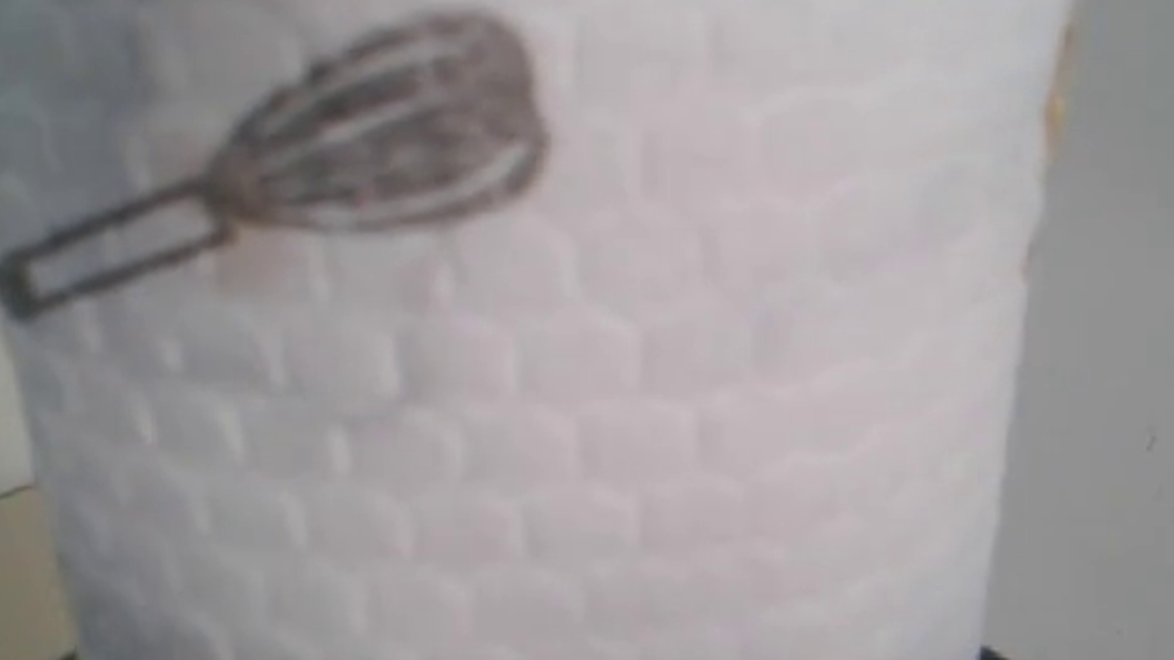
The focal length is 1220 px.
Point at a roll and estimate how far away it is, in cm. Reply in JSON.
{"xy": [505, 348], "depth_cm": 6.1}
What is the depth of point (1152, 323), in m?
0.393
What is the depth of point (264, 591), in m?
0.069
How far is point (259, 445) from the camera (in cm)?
6.5
